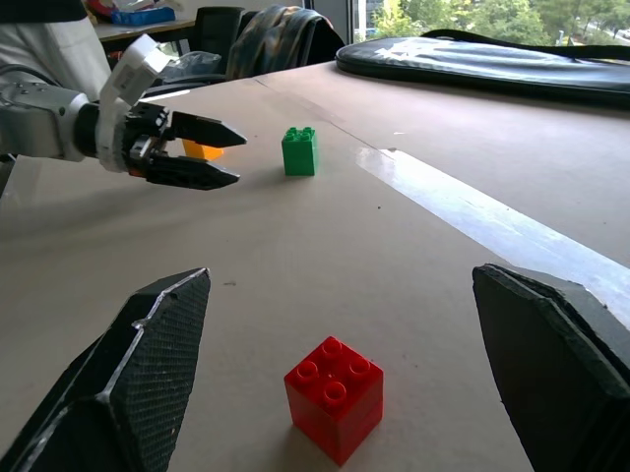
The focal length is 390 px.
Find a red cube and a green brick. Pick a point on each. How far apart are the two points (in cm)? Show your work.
Red cube: pixel (336, 385), depth ≈ 15.8 cm
Green brick: pixel (300, 156), depth ≈ 37.9 cm
Gap across the image ≈ 14.0 cm
Depth gap = 37.9 - 15.8 = 22.1 cm
Straight-line distance = sqrt(gap across the image^2 + depth gap^2) = sqrt(14.0^2 + 22.1^2) = 26.2 cm
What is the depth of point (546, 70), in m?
0.515
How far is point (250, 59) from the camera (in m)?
0.911
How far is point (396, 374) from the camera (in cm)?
19.8
